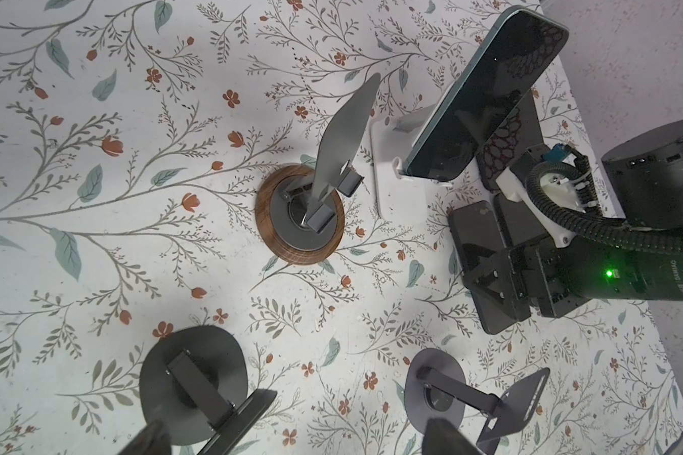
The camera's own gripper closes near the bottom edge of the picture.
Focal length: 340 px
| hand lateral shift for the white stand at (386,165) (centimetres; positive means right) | +10 |
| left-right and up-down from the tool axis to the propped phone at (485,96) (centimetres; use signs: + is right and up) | (+16, +6) |
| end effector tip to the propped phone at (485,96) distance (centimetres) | 30 |
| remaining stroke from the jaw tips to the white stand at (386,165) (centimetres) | 31 |
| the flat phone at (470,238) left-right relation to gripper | right |
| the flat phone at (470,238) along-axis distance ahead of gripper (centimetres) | 31 |
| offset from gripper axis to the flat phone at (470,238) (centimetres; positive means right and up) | (+21, -9) |
